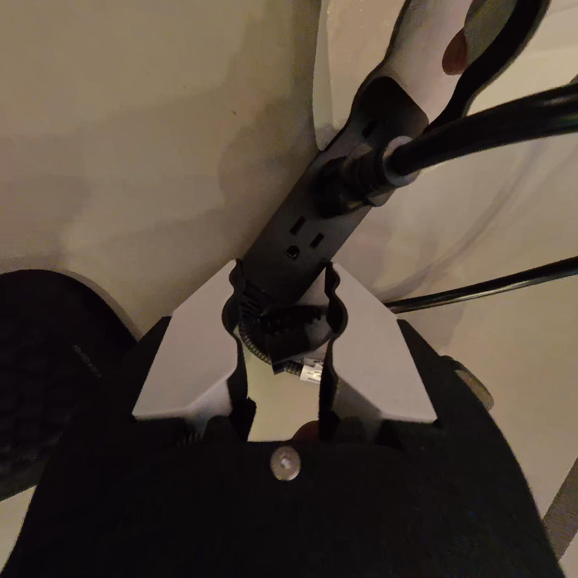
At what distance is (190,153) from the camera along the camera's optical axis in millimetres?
138

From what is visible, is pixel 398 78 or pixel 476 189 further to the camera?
pixel 476 189

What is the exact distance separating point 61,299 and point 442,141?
0.19 metres

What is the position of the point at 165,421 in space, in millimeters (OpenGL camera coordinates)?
(-30, -32, -60)

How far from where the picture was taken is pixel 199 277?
0.517 ft

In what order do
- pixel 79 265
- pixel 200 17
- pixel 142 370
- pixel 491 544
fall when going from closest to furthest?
pixel 491 544, pixel 142 370, pixel 200 17, pixel 79 265

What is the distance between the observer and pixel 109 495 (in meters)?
0.04

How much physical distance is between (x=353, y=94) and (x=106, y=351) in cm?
17.9

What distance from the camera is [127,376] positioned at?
0.228 ft

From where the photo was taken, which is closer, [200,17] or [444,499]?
[444,499]

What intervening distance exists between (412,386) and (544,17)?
0.10 m

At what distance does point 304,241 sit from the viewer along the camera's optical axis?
0.435 ft

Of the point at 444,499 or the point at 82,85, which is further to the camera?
the point at 82,85

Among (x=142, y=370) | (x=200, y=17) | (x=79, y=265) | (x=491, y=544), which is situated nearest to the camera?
(x=491, y=544)

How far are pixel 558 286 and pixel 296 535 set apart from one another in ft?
0.79

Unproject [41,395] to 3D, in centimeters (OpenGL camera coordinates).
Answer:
(-14.7, -6.3, -14.7)

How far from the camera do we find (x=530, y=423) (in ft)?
0.71

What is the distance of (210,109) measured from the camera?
13.3 cm

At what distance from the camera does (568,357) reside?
201 mm

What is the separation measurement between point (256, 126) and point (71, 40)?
0.09 meters

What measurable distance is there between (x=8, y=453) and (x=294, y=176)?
0.24 m

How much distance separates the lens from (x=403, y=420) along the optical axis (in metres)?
0.06

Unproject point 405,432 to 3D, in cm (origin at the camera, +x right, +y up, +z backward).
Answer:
(2.7, -3.3, -5.9)
